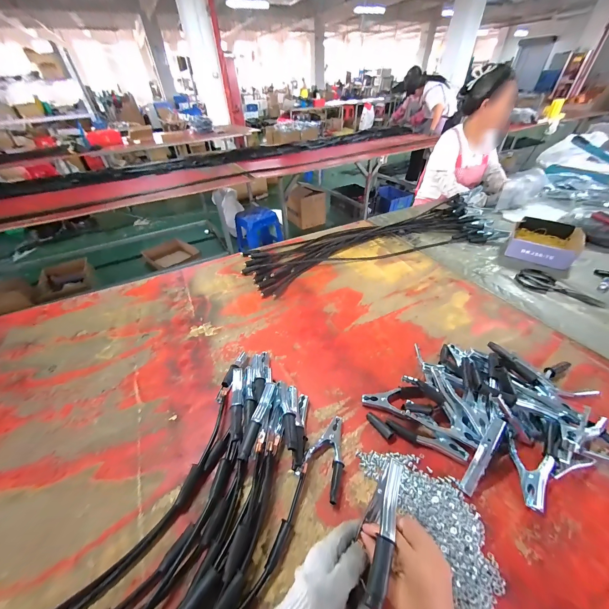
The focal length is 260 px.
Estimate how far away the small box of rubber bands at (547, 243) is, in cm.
103.0
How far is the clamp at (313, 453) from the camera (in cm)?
48.9
